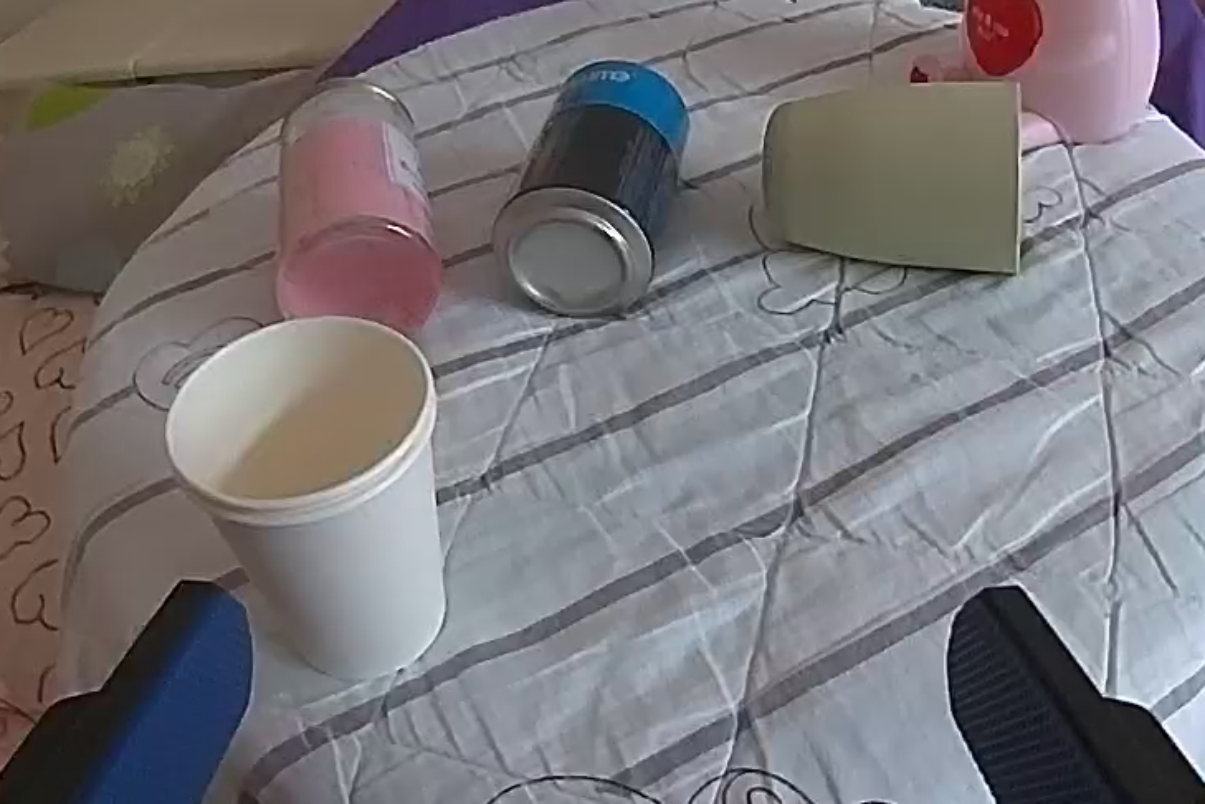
<question>In image pixels, stepping by dx = x of the pink bottle at x=361, y=252 minus x of the blue can at x=581, y=222 moves you which way, right or left?</question>
<answer>Left.</answer>
<question>Is it wrong to say that the pink rabbit toy at x=1058, y=14 sits right of the pink bottle at x=361, y=252 from the camera's point of view?</question>
<answer>No.</answer>
<question>A point one quarter of the way from the pink rabbit toy at x=1058, y=14 toward the blue can at x=581, y=222 lies on which side of the pink rabbit toy at x=1058, y=14, left or right?</question>
<answer>Left.</answer>
